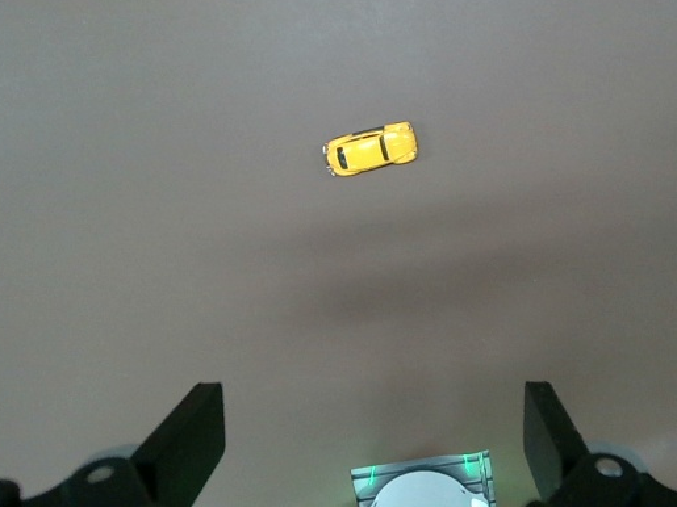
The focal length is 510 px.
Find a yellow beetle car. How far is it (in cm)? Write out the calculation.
Pixel: (364, 151)
Opposite edges: (326, 160), (415, 139)
Size in the image = √((415 - 326)² + (160 - 139)²) = 91 px
Actual size ≈ 10.6 cm
Distance = focal length × actual size / size in the image = 510 × 10.6 / 91 = 59.4 cm
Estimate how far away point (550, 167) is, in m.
0.622
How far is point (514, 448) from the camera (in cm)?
70.8
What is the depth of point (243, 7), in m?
0.573
